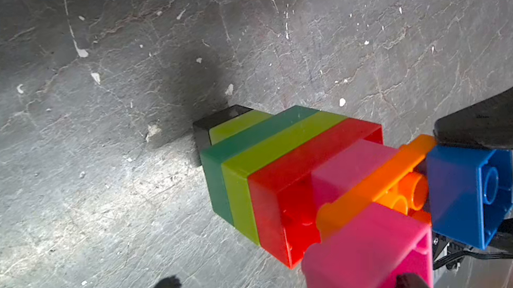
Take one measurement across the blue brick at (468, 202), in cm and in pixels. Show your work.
Physical span ~ 3.3 cm
Edge pixels: (465, 244), (472, 149)
Span in pixels = sqrt((472 - 465)**2 + (244 - 149)**2) = 95 px
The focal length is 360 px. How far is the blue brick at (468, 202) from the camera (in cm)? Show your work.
Depth = focal length * physical span / span in pixels = 360 * 3.3 / 95 = 12.5 cm
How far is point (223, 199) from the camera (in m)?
0.165
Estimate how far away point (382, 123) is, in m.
0.337
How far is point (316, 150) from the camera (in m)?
0.148
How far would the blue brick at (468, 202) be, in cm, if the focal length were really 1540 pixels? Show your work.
Depth = focal length * physical span / span in pixels = 1540 * 3.3 / 95 = 53.5 cm
